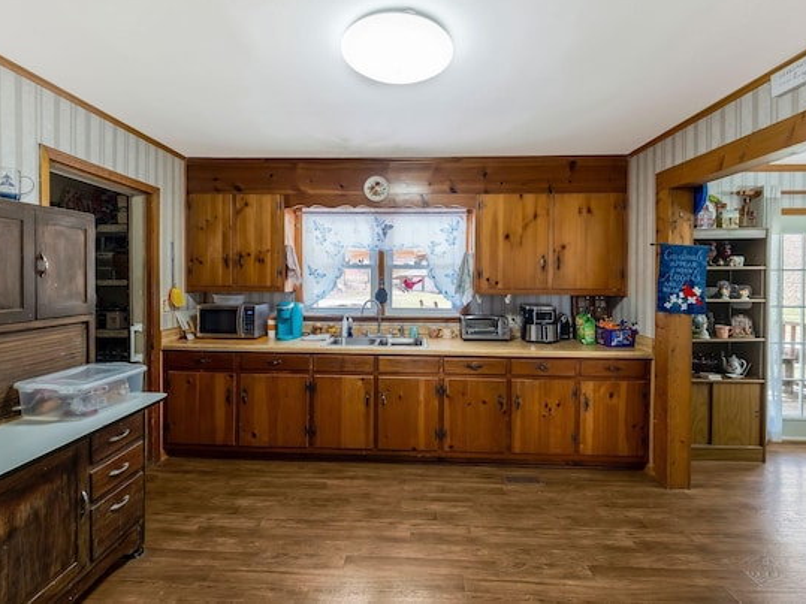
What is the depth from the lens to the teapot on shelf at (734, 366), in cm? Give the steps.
Edges: (722, 366), (749, 366)
Real span across the line of sight ≈ 22.3 cm
Span in the image = 749 - 722 = 27 px
Focal length ≈ 430 px
Depth = focal length · real span / span in the image = 430 · 22.3 / 27 = 355.1 cm
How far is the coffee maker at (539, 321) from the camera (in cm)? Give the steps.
Edges: (539, 303), (539, 343)
Real span across the line of sight ≈ 32.6 cm
Span in the image = 343 - 303 = 40 px
Depth = focal length · real span / span in the image = 430 · 32.6 / 40 = 350.4 cm
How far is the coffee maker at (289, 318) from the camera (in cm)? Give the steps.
Edges: (289, 301), (289, 341)
Real span across the line of sight ≈ 34.0 cm
Span in the image = 341 - 301 = 40 px
Depth = focal length · real span / span in the image = 430 · 34.0 / 40 = 365.5 cm
